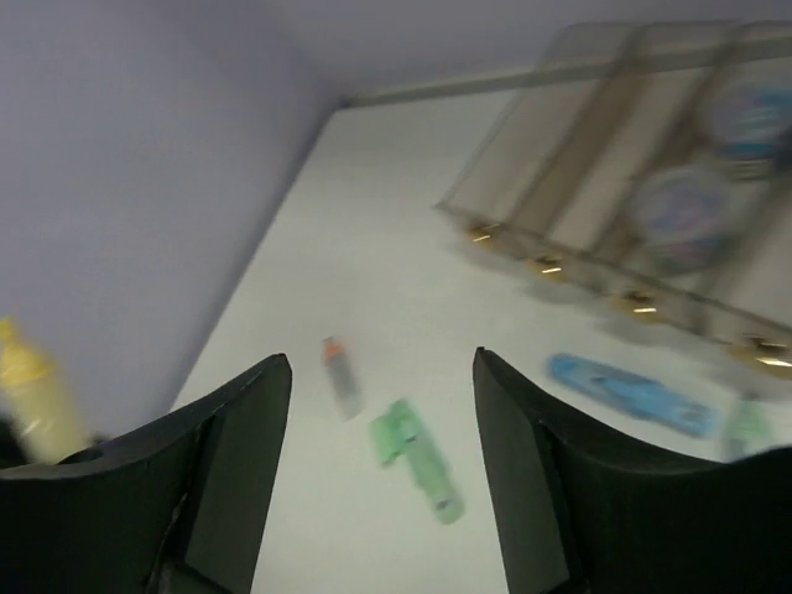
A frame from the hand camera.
Input: Teleop check — nudging the hand 16 inches forward, would it still be short of the orange-capped highlighter at (334, 355)?
(A) No
(B) Yes
Output: (A) No
Input: how much distance between gripper fingers and the green marker at (400, 433)
(A) 22 inches
(B) 73 inches
(C) 12 inches
(D) 40 inches
Output: (C) 12 inches
Input: Should the end effector go left or right so it's aligned with the orange-capped highlighter at (334, 355)?
(A) left
(B) right
Output: (A) left
